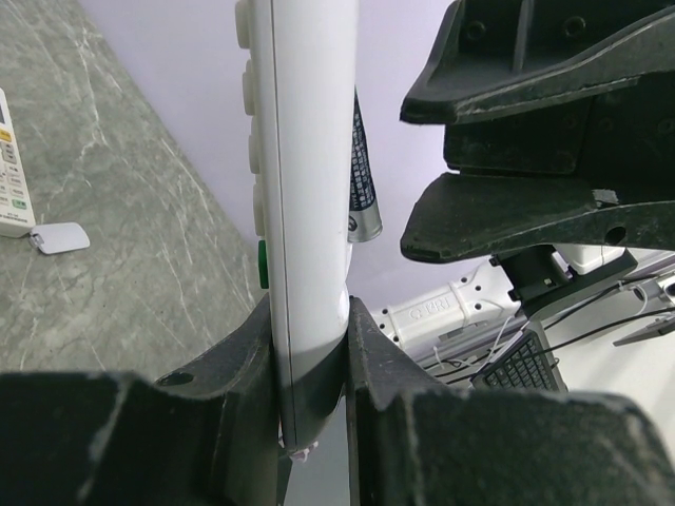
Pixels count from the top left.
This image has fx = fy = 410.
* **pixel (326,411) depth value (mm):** 112
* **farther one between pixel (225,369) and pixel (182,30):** pixel (182,30)
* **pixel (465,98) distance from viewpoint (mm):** 88
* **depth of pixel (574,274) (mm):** 453
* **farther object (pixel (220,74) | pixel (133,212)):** pixel (220,74)
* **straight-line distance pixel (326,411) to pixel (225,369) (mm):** 41
